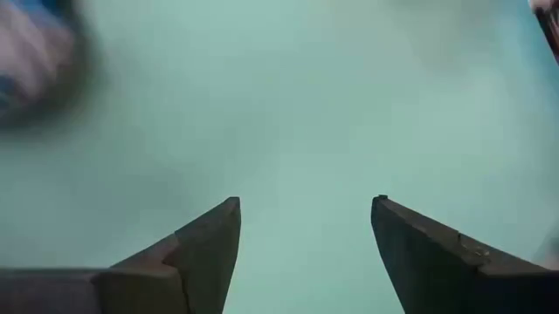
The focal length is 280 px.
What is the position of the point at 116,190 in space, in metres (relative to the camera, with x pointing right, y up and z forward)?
(-0.169, -0.031, 0.288)

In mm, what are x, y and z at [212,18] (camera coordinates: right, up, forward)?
(-84, 172, 342)

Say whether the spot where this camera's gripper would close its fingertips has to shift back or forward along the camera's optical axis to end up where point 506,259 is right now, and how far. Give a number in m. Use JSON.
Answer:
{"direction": "back", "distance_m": 0.049}

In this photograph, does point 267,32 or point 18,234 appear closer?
point 18,234

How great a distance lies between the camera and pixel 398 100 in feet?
1.398

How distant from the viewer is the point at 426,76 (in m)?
0.452

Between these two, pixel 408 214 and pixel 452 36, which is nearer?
pixel 408 214

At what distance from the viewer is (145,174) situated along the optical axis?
0.298 metres

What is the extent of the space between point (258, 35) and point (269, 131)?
0.125 m

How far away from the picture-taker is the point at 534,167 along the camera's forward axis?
51.4 cm

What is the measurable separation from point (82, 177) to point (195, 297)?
0.918ft

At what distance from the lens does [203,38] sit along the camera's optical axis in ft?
1.100

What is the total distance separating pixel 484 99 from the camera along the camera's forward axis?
490 mm

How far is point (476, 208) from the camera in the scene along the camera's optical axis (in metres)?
0.456

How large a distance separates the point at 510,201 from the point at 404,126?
25.2 cm

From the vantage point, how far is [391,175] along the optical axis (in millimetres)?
405

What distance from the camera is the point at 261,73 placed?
35.5cm

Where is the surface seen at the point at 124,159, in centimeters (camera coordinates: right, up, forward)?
(-16.4, 0.1, 29.3)

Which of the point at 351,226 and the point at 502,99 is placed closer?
the point at 351,226

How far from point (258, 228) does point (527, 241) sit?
0.486m

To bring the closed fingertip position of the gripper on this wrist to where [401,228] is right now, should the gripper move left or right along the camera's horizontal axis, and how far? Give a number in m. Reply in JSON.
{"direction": "right", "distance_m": 0.025}

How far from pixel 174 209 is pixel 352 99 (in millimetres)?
272

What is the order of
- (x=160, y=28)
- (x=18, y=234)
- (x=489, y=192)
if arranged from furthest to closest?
(x=489, y=192) > (x=160, y=28) > (x=18, y=234)

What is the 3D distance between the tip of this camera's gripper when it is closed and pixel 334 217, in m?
0.270

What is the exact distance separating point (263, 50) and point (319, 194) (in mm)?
198

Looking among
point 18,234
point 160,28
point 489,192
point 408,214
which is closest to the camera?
point 408,214

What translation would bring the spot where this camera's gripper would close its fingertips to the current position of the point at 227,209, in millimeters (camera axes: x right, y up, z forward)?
(-28, 3, -18)
